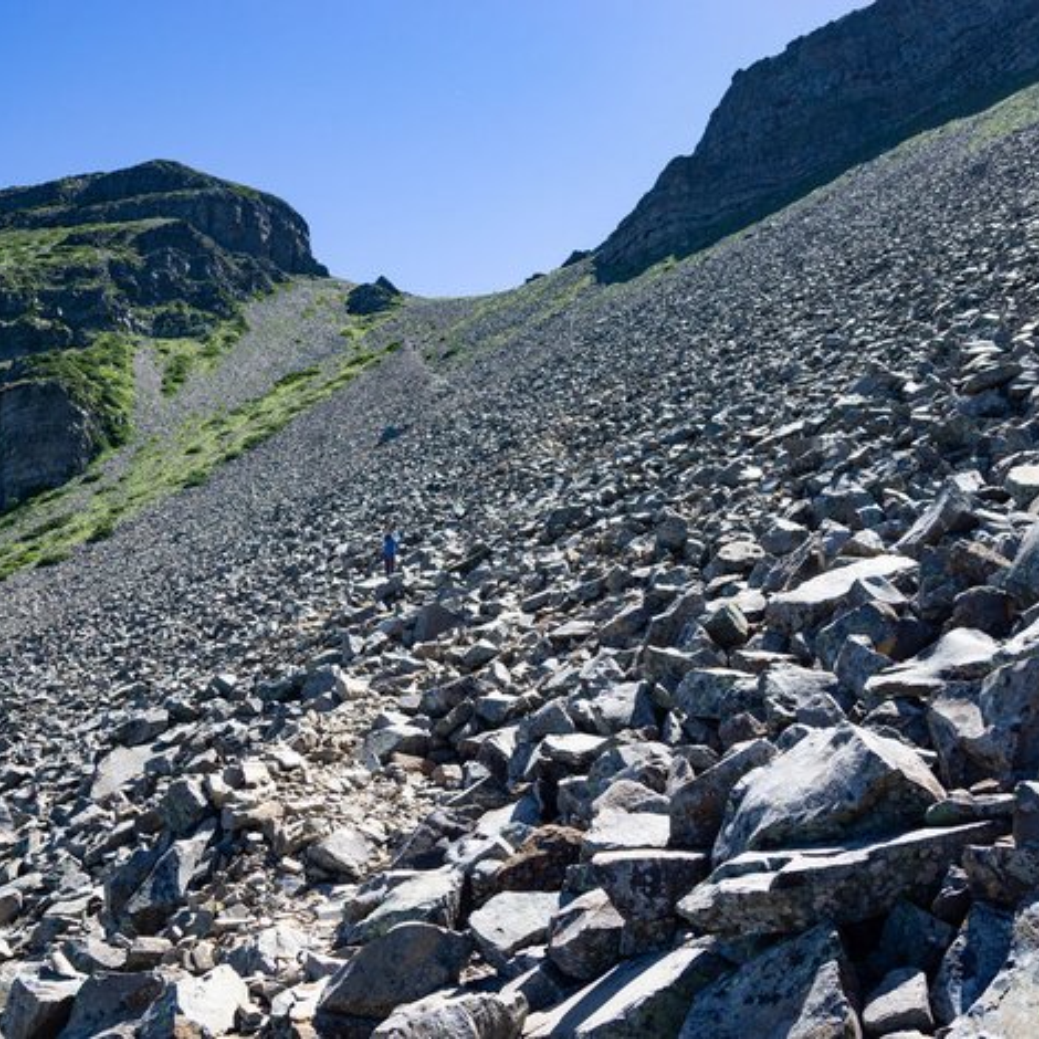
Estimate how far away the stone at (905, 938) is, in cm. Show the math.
Edges: (910, 902), (876, 974)
Real span ≈ 30.0 cm
Apparent span = √((910 − 876)² + (974 − 902)²) = 80 px
Focal length ≈ 880 px
Depth = focal length × real span / apparent span = 880 × 30.0 / 80 = 330.0 cm
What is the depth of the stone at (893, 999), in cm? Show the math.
Edges: (860, 1017), (931, 1004)
Real span ≈ 24.7 cm
Apparent span = √((931 − 860)² + (1017 − 1004)²) = 72 px
Depth = focal length × real span / apparent span = 880 × 24.7 / 72 = 301.9 cm
